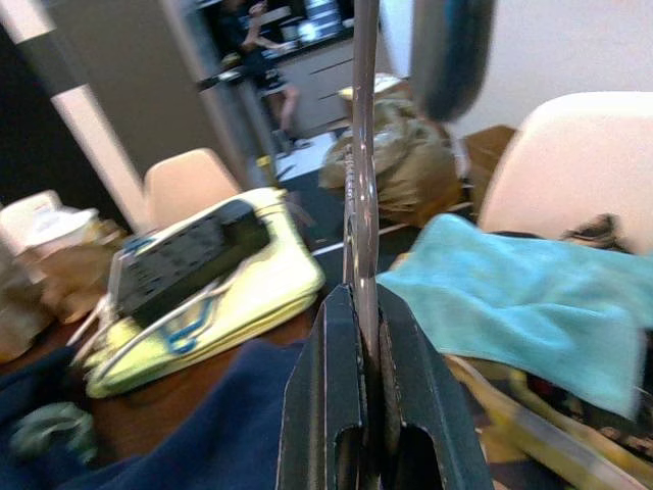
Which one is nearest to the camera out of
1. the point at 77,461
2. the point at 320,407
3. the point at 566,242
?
the point at 320,407

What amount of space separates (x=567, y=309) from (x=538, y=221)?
0.21 meters

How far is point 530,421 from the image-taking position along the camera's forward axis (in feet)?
1.08

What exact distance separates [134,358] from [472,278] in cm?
35.4

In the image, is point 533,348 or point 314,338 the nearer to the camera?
point 314,338

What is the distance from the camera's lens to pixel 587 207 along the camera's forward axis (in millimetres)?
492

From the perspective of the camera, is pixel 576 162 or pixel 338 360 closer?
pixel 338 360

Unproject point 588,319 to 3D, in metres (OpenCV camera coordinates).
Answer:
(0.236, 0.071, 0.366)

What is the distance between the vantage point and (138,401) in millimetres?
392

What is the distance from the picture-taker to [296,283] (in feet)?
1.41

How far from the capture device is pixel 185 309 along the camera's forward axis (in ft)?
1.48

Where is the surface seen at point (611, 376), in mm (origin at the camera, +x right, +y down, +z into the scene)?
(243, 116, 346)

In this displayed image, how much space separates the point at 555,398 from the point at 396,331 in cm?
33.5

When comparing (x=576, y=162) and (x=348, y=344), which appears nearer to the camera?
(x=348, y=344)

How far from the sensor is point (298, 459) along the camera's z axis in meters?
0.06

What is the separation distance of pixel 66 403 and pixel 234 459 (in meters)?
0.22

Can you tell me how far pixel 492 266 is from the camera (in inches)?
17.27

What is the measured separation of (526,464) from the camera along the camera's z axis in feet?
1.08

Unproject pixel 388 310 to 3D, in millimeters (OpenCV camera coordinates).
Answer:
(13, 15, 85)

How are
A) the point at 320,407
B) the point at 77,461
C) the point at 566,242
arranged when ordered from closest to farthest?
1. the point at 320,407
2. the point at 77,461
3. the point at 566,242

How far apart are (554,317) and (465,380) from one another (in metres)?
0.10

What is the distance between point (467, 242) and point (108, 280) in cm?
49.5

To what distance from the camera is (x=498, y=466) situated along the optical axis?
0.34 m
